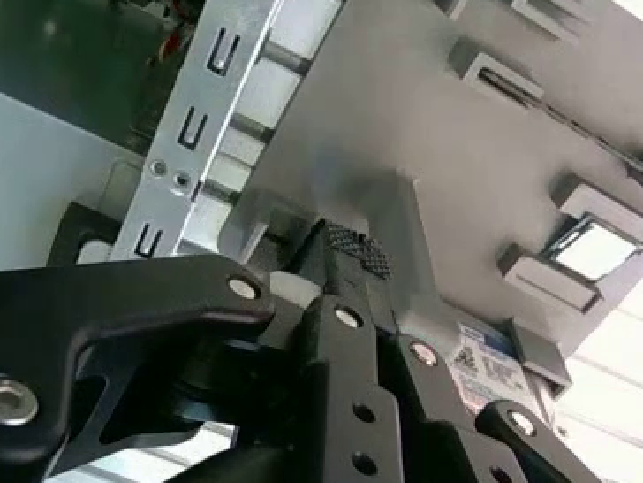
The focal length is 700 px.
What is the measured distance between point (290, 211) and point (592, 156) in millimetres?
156

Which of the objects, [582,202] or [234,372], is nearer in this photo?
[234,372]

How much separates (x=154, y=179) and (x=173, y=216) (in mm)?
12

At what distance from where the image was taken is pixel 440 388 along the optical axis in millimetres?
122

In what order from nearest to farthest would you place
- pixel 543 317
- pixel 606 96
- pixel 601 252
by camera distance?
pixel 606 96, pixel 601 252, pixel 543 317

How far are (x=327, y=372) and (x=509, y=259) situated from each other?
0.986ft

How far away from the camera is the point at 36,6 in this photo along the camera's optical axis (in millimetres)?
269

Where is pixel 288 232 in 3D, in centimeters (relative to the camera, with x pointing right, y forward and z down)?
(-1.8, 37.4, -0.4)

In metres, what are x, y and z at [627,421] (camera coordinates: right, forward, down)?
(0.200, 0.454, 0.118)

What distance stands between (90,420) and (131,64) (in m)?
0.196

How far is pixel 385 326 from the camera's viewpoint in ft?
0.447

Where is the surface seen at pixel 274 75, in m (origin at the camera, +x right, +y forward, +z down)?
(-0.023, 0.354, -0.081)

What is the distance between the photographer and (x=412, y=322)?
0.246 metres

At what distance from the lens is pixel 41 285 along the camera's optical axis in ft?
0.303

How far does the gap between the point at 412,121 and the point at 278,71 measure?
71mm

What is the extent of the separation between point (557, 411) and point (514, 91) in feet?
0.730

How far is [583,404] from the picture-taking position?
44.7 cm

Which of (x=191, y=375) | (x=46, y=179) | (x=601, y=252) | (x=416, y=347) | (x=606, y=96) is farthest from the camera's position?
(x=601, y=252)

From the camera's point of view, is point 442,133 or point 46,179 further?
point 442,133

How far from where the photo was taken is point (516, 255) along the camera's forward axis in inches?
15.00

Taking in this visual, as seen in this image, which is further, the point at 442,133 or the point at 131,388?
the point at 442,133

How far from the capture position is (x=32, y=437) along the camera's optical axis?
6.9 cm

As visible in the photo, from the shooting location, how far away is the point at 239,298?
0.115 meters
